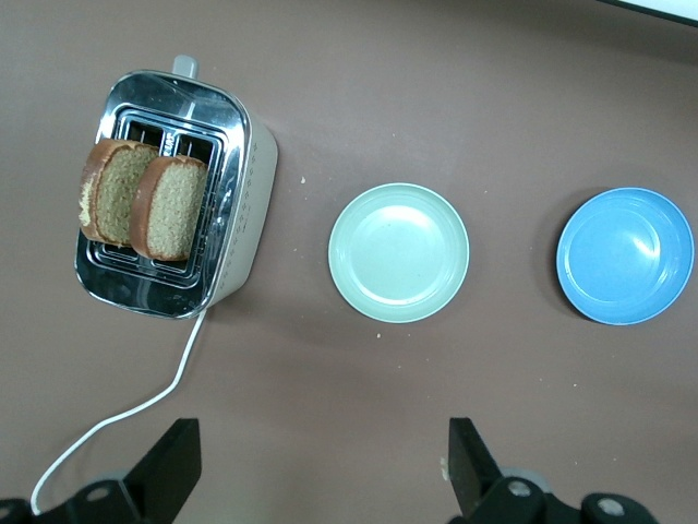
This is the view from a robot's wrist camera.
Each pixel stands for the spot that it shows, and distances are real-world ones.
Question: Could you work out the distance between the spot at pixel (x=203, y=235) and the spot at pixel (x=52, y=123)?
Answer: Just about 0.361 meters.

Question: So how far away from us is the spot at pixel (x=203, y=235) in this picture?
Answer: The depth is 0.438 meters.

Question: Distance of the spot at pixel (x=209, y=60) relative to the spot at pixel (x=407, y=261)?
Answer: My estimate is 0.398 meters.

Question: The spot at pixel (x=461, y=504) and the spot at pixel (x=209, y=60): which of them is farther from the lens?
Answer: The spot at pixel (x=209, y=60) is farther.

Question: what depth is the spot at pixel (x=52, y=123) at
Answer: Roughly 0.599 meters from the viewpoint.

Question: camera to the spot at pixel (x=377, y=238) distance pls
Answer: I'd estimate 0.611 meters.

